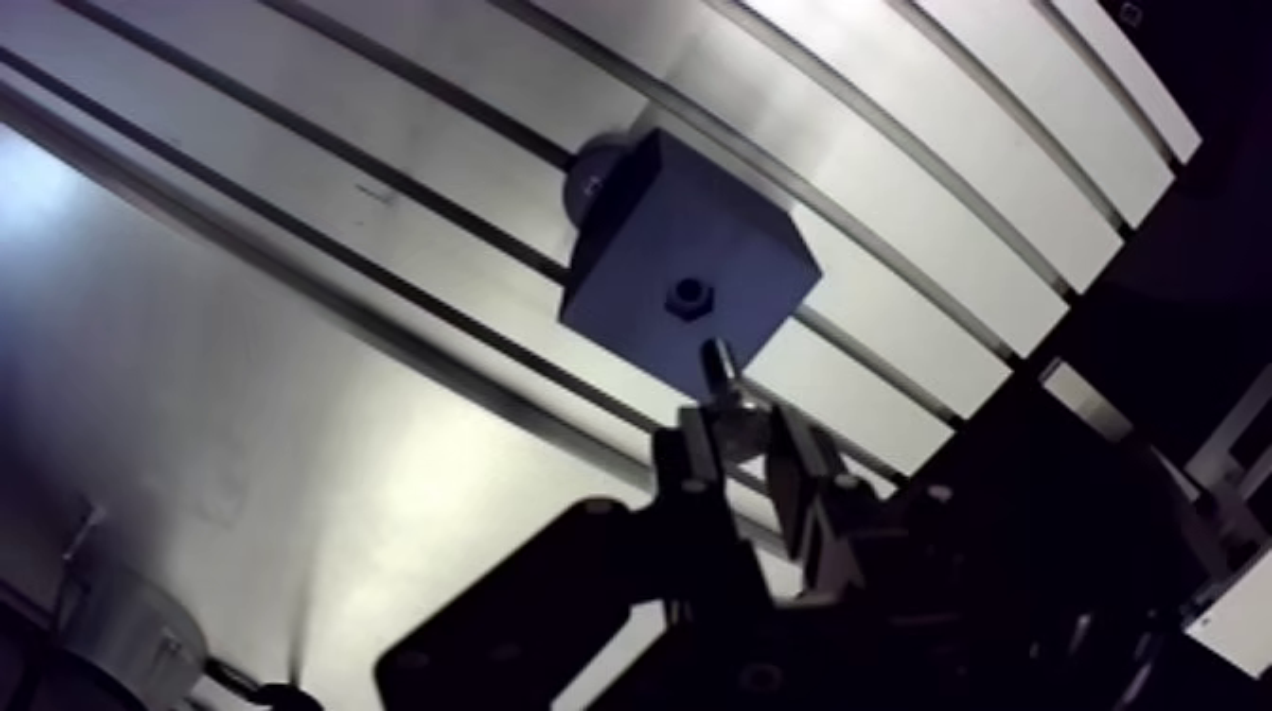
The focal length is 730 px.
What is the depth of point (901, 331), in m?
0.357
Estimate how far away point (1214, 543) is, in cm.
132.9
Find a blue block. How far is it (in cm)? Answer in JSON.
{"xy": [695, 269], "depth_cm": 27.1}
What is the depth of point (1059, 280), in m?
0.344
